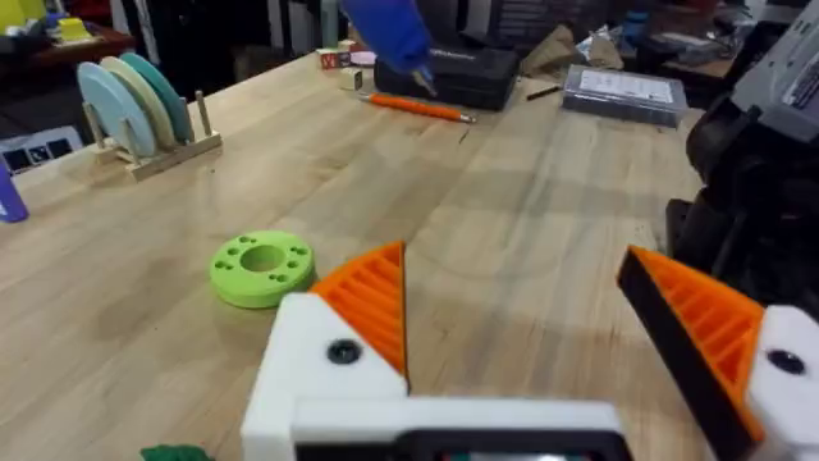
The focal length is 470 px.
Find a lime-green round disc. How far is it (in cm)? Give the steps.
Location: (262, 266)
Opposite edges: (210, 269), (314, 269)
Size in pixels = 314 - 210 = 104 px
Real size ≈ 8.6 cm
Depth = focal length × real size / size in pixels = 470 × 8.6 / 104 = 38.9 cm
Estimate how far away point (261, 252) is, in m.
0.424
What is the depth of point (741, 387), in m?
0.138
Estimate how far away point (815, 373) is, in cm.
13.6
